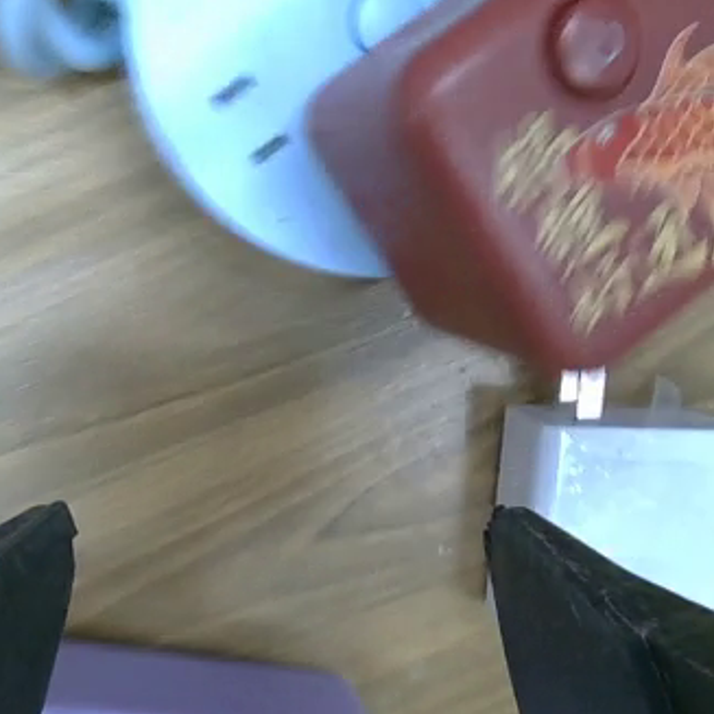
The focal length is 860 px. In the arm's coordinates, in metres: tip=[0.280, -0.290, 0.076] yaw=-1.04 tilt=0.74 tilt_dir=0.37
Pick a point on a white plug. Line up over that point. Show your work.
White plug: pixel (645, 483)
Going straight down, the gripper lands at: (252, 454)
Offset right in the image ≈ 0.090 m
Offset up in the image ≈ -0.005 m
Image right, in the arm's axes = (cos(yaw), sin(yaw)) = (cos(-1.04), sin(-1.04)) = (0.506, -0.862)
Image up, in the arm's axes = (-sin(yaw), cos(yaw)) = (0.862, 0.506)
Move = offset right × image right + offset up × image up = 0.090 × (0.506, -0.862) + (-0.005) × (0.862, 0.506) = (0.041, -0.080) m
Goal = tip + move = (0.280, -0.290) + (0.041, -0.080) = (0.321, -0.370) m
Length of the move = √(0.041² + (-0.080)²) = 0.090 m
Lined up before the move (within 0.02 m)? 0.090 ≥ 0.02, so no
